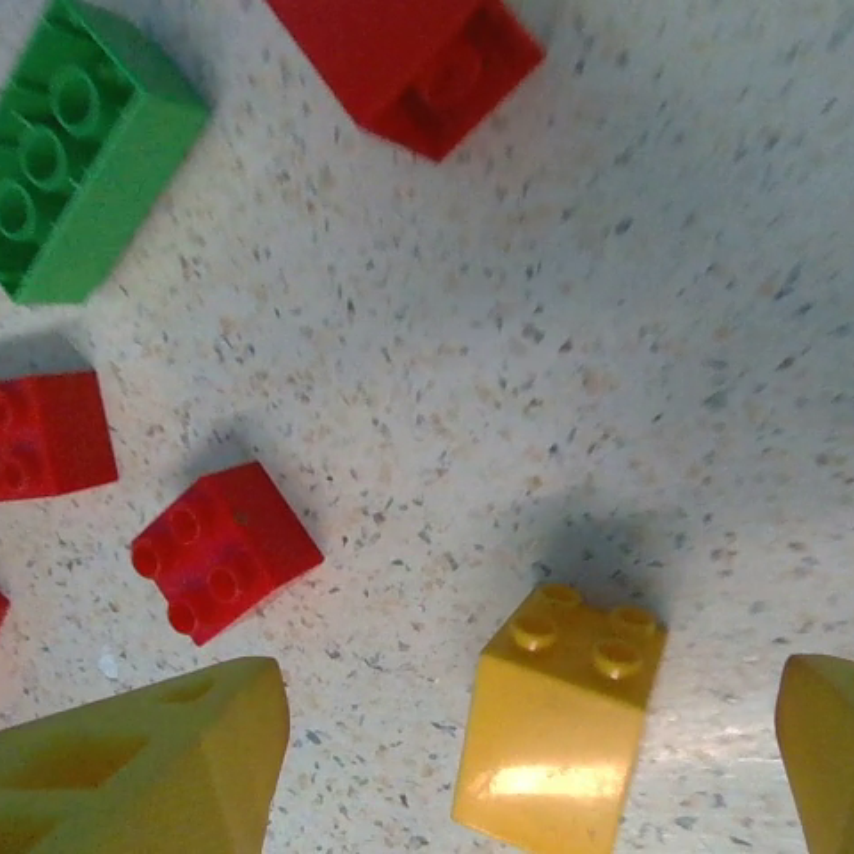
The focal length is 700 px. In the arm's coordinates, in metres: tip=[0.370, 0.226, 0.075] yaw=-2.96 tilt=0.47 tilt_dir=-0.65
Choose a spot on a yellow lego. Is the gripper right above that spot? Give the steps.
Yellow lego: pixel (563, 685)
Where the gripper would land: (621, 564)
Offset right in the image ≈ -0.004 m
Offset up in the image ≈ -0.014 m
Image right, in the arm's axes = (cos(yaw), sin(yaw)) = (cos(-2.96), sin(-2.96)) = (-0.984, -0.181)
Image up, in the arm's axes = (-sin(yaw), cos(yaw)) = (0.181, -0.984)
Move = offset right × image right + offset up × image up = -0.004 × (-0.984, -0.181) + (-0.014) × (0.181, -0.984) = (0.001, 0.015) m
Target = tip + move = (0.370, 0.226) + (0.001, 0.015) = (0.371, 0.241) m
Distance to move = √(0.001² + 0.015²) = 0.015 m
Lined up (within 0.02 m)? 0.015 < 0.02, so yes
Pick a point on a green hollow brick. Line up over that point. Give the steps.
Green hollow brick: pixel (93, 125)
Where the gripper would land: (621, 564)
Offset right in the image ≈ -0.110 m
Offset up in the image ≈ 0.097 m
Image right, in the arm's axes = (cos(yaw), sin(yaw)) = (cos(-2.96), sin(-2.96)) = (-0.984, -0.181)
Image up, in the arm's axes = (-sin(yaw), cos(yaw)) = (0.181, -0.984)
Move = offset right × image right + offset up × image up = -0.110 × (-0.984, -0.181) + 0.097 × (0.181, -0.984) = (0.126, -0.076) m
Target = tip + move = (0.370, 0.226) + (0.126, -0.076) = (0.496, 0.150) m
Distance to move = √(0.126² + (-0.076)²) = 0.147 m
Lined up before the move (within 0.02 m)? 0.147 ≥ 0.02, so no
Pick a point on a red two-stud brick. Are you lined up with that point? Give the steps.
Red two-stud brick: pixel (230, 541)
Where the gripper would land: (621, 564)
Offset right in the image ≈ -0.087 m
Offset up in the image ≈ 0.003 m
Image right, in the arm's axes = (cos(yaw), sin(yaw)) = (cos(-2.96), sin(-2.96)) = (-0.984, -0.181)
Image up, in the arm's axes = (-sin(yaw), cos(yaw)) = (0.181, -0.984)
Move = offset right × image right + offset up × image up = -0.087 × (-0.984, -0.181) + 0.003 × (0.181, -0.984) = (0.086, 0.013) m
Target = tip + move = (0.370, 0.226) + (0.086, 0.013) = (0.456, 0.239) m
Distance to move = √(0.086² + 0.013²) = 0.087 m
Lined up (within 0.02 m)? 0.087 ≥ 0.02, so no
